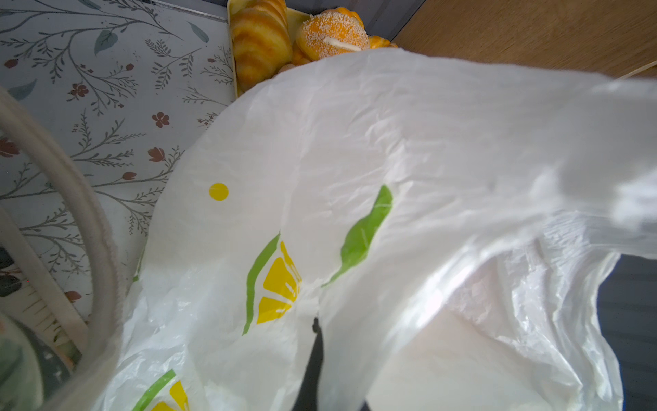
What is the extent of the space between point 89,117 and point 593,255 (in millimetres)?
410

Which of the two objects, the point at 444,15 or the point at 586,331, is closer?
the point at 586,331

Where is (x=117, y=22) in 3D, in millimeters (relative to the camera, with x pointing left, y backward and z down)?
(239, -260, -193)

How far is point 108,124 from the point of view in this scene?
23.6 cm

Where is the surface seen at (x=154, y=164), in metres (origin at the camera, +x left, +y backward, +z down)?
(0.187, -0.247, -0.041)

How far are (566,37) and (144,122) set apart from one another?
482 mm

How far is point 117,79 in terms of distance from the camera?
0.25 m

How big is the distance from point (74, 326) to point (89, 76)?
227 millimetres

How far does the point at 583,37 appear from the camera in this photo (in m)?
0.25

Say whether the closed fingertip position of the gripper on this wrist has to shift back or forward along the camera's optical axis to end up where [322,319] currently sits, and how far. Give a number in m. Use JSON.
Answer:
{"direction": "back", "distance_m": 0.024}

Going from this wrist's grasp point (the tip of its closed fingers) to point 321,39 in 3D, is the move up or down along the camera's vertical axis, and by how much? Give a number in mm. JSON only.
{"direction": "up", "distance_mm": 251}

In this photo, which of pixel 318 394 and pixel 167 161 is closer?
pixel 318 394

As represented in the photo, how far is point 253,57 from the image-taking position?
288 millimetres

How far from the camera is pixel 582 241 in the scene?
12.3 centimetres

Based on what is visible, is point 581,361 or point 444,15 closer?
point 581,361

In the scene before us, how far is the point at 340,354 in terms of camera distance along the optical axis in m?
0.08

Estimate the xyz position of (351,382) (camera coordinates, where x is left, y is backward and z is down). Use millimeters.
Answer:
(-7, -66, 47)

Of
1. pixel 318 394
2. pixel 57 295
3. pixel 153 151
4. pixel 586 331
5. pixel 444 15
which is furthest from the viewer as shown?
pixel 444 15

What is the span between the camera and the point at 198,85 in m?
0.29

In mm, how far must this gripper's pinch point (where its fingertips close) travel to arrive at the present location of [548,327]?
132

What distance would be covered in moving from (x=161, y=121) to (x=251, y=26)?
0.15 metres

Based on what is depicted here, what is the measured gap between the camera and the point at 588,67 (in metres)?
0.25

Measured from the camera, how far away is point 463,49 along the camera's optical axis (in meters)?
0.36

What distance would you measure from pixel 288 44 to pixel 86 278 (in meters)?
0.33

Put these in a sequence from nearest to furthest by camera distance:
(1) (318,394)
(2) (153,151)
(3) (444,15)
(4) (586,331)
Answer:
1. (1) (318,394)
2. (4) (586,331)
3. (2) (153,151)
4. (3) (444,15)

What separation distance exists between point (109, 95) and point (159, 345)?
0.849ft

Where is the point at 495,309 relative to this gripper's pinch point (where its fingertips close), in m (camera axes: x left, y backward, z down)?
(-0.105, -0.050, 0.010)
